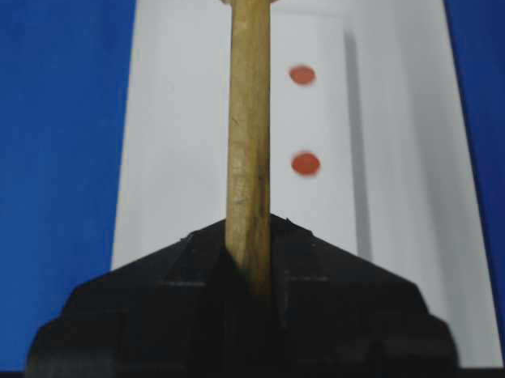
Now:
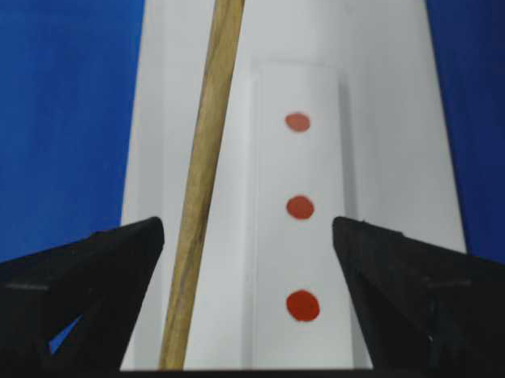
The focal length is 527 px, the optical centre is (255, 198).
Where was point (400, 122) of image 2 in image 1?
[408, 76]
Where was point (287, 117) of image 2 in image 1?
[291, 70]
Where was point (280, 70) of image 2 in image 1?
[284, 21]
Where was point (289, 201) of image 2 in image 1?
[295, 158]
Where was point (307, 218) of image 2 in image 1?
[313, 172]
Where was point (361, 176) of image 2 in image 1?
[368, 131]
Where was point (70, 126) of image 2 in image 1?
[66, 80]
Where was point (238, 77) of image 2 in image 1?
hidden
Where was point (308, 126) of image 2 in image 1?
[313, 79]
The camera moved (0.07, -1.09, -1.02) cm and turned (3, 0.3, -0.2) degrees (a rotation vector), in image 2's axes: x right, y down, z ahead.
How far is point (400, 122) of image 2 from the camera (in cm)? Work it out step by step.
Same point in image 1: (408, 76)
Lens distortion: small
Without the rotation = (408, 76) rotated by (-3, -0.3, 0.2) degrees = (404, 105)
Disparity in y = 105 - 122 = -17 px
Pixels from centre = 105 - 198 = -93 px
Depth = (focal length * move down - pixels from centre * move ahead) / disparity = (527 * (-1.09) - (-93) * (-1.02)) / (-17) = (-574.43 - 94.86) / (-17) = -669.29 / (-17) = 39.4 cm
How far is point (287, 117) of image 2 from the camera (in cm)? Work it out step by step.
Same point in image 1: (291, 70)
Lens distortion: small
Without the rotation = (291, 70) rotated by (-3, -0.3, 0.2) degrees = (288, 99)
Disparity in y = 99 - 117 = -18 px
Pixels from centre = 99 - 198 = -99 px
Depth = (focal length * move down - pixels from centre * move ahead) / disparity = (527 * (-1.09) - (-99) * (-1.02)) / (-18) = (-574.43 - 100.98) / (-18) = -675.41 / (-18) = 37.5 cm
